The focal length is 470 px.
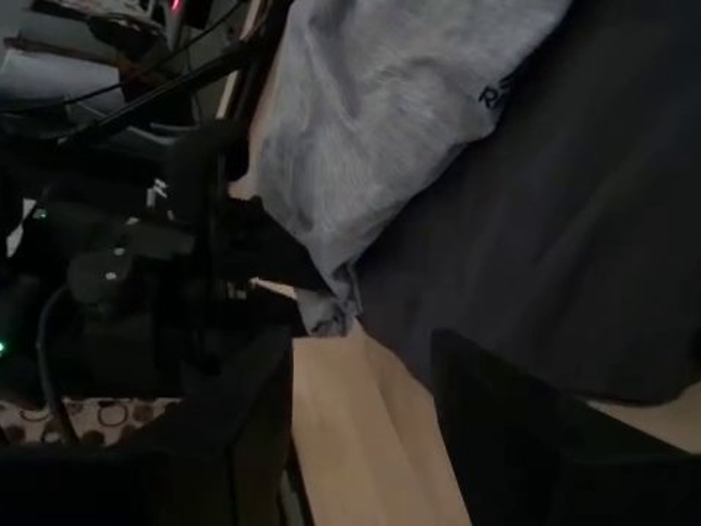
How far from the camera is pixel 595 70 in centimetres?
18.6

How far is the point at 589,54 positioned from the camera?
0.190 m

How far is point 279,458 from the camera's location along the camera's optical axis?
9.2 centimetres

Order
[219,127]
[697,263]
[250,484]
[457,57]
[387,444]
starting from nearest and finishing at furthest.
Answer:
[250,484] < [697,263] < [457,57] < [219,127] < [387,444]

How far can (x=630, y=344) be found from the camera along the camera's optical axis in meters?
0.174

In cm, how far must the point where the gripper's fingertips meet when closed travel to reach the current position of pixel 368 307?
16.2

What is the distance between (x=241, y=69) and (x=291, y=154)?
1.485ft

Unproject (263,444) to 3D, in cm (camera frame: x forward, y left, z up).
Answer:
(7.8, 1.5, -3.0)

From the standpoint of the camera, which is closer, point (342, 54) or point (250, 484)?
point (250, 484)

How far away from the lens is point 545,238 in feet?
0.655

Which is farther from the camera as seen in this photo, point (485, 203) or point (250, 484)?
point (485, 203)

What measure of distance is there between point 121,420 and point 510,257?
2.352 m

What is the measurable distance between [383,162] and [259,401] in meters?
0.179

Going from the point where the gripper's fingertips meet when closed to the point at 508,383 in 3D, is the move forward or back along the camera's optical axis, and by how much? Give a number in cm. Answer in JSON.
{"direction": "back", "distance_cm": 3.1}

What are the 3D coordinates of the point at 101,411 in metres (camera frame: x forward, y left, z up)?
(2.112, 1.160, -0.690)

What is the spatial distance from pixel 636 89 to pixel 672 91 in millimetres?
12

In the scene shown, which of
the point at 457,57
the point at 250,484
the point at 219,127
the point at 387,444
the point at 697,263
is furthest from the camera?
the point at 387,444

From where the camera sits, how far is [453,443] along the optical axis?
0.313ft

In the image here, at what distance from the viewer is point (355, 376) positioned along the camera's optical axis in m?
0.382

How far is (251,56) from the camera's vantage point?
1.979 ft

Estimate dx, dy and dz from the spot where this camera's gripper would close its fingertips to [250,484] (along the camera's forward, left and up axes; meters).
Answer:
(-0.039, 0.018, -0.014)

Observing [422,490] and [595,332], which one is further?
[422,490]

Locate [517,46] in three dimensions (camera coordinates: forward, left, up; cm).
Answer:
(19.8, -6.8, 8.9)

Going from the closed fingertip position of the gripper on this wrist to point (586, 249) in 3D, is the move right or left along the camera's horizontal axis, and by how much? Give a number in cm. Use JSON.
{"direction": "right", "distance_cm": 8.5}

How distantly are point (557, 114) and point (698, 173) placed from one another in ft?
0.195

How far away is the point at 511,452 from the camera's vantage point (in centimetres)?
7.3

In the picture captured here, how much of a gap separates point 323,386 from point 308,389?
1.13 inches
